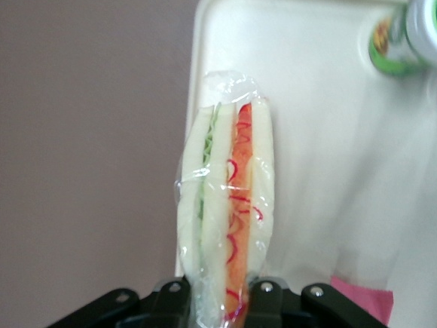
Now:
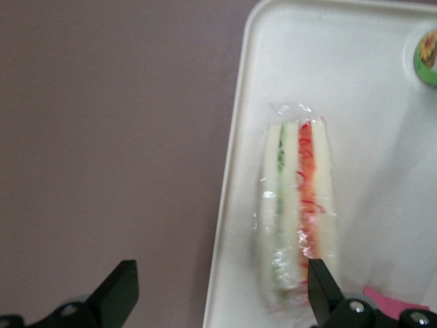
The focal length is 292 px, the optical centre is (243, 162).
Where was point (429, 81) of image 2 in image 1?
[384, 69]
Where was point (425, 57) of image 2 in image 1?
[378, 45]
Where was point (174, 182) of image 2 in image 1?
[131, 184]
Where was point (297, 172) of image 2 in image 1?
moved
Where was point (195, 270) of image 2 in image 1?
[160, 273]
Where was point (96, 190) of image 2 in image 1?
[47, 197]
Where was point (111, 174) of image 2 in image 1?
[62, 179]
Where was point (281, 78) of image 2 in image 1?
[237, 69]
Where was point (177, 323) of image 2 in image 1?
out of view
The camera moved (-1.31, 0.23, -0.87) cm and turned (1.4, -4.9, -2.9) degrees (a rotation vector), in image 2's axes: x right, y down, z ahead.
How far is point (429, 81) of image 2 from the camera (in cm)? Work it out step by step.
In image 1: (384, 69)
Lens distortion: small
Without the rotation = (384, 69) rotated by (-1.4, 4.9, 2.9) degrees = (420, 81)
Disparity in x = 420 − 429 = -9 px, too small to triangulate
Depth ≈ 22.5 cm
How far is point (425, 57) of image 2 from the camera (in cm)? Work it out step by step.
In image 1: (378, 45)
Lens distortion: small
Without the rotation = (378, 45) rotated by (-1.4, 4.9, 2.9) degrees = (414, 56)
Disparity in x = 414 − 425 = -11 px
Pixels from centre = 414 − 243 = 171 px
Depth = (focal length × move right − pixels from centre × move ahead) / disparity = (292 × (-1.31) − 171 × (-0.87)) / (-11) = (-382.52 − (-148.77)) / (-11) = -233.75 / (-11) = 21.2 cm
